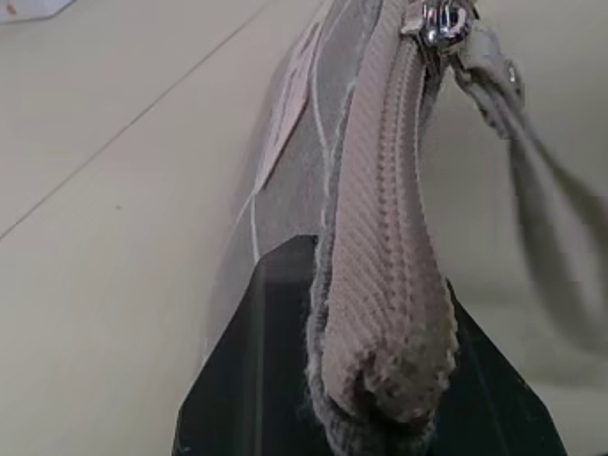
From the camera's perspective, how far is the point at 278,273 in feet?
0.25

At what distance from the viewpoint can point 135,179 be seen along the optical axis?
288mm

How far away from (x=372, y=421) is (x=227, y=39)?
33.3cm

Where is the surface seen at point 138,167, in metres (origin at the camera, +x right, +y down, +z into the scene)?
(-0.071, -0.026, 0.295)

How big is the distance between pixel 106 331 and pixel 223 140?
0.10 meters

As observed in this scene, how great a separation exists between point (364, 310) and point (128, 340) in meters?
0.16

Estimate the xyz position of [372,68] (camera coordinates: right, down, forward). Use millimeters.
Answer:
(8, -19, 83)

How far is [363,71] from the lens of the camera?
8.2cm

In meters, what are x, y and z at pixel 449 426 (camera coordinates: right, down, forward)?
(0.013, 0.018, 0.063)

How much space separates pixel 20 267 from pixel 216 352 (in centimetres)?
22.0

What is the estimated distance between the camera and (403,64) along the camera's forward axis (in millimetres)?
85

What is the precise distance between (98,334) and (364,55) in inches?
6.31

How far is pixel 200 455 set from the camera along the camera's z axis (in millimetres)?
61

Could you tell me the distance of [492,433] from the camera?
0.208 feet

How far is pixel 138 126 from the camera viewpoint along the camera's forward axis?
32.5cm

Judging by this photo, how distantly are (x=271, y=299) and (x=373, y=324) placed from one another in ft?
0.05

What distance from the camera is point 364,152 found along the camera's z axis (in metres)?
0.07

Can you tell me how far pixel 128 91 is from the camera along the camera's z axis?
361 millimetres
